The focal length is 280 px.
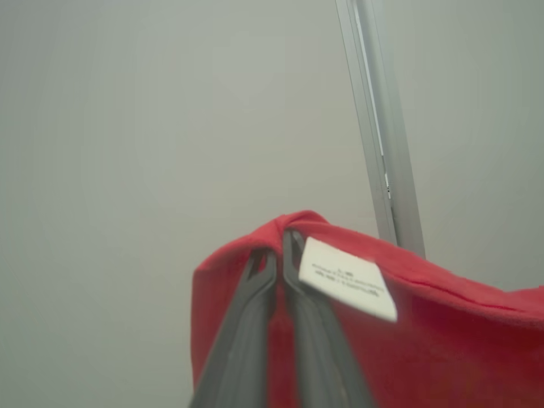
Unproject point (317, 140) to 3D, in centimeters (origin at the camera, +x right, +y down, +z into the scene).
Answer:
(6.2, -8.5, 37.6)

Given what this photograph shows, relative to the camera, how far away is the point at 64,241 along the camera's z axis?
335mm

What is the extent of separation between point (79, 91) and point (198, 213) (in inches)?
9.19

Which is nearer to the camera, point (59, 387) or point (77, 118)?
point (59, 387)

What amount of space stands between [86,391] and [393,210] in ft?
1.477

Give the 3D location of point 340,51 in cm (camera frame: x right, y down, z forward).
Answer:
(9.6, -21.4, 38.2)

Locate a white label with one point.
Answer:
(348, 280)

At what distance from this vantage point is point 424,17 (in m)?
0.400

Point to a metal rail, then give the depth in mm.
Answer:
[384, 142], 409 mm

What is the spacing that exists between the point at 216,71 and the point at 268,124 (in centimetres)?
10.7

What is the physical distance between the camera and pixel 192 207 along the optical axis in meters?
0.360

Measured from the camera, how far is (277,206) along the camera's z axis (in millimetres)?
365

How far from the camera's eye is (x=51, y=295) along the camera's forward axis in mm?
313

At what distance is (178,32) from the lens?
38.4 cm

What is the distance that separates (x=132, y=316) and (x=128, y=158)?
199 mm

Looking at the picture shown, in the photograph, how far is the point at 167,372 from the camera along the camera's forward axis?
33.5 centimetres

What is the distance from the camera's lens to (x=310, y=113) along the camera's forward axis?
0.375 metres
